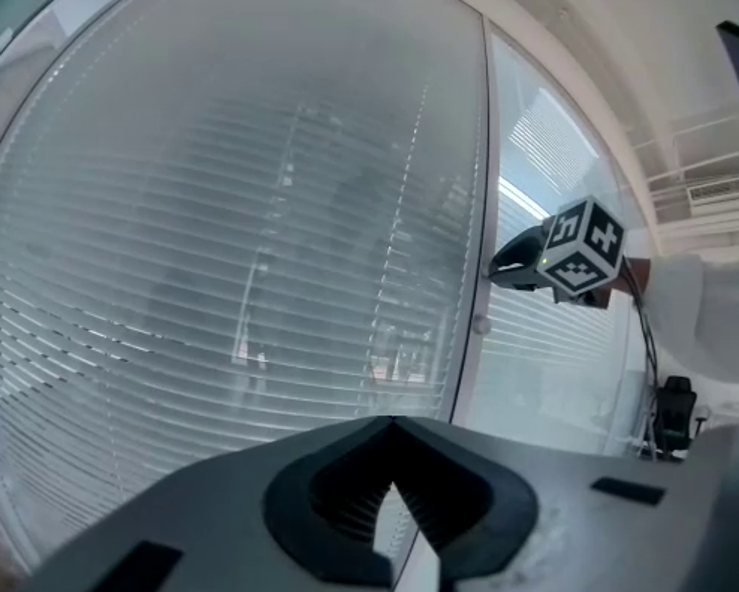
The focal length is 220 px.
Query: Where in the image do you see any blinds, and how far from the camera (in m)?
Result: (252, 295), 0.284 metres
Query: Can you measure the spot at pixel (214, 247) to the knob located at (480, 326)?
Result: 0.436 metres
